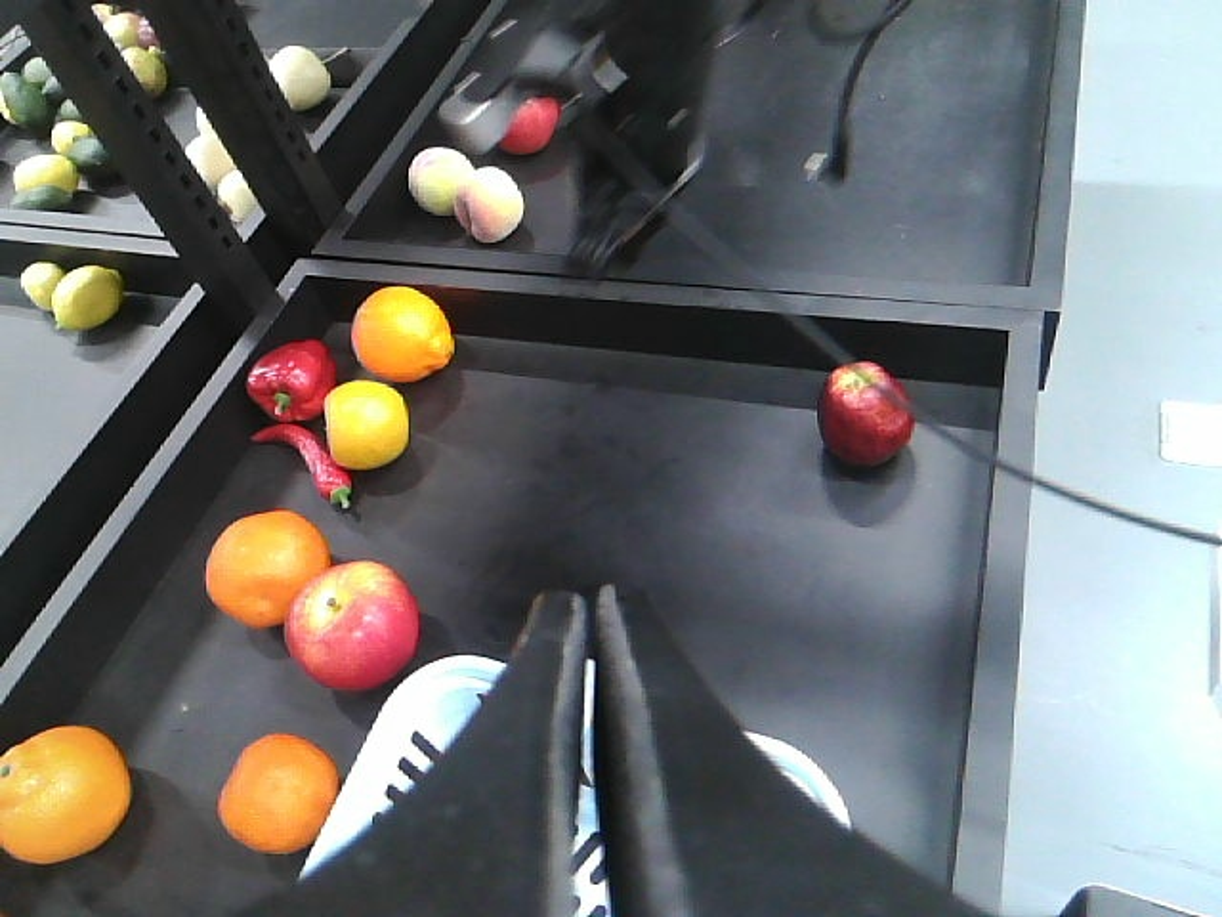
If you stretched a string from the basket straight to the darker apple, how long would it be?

38.8 centimeters

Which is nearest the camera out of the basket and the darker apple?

The basket

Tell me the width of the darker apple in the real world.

6.9 centimeters

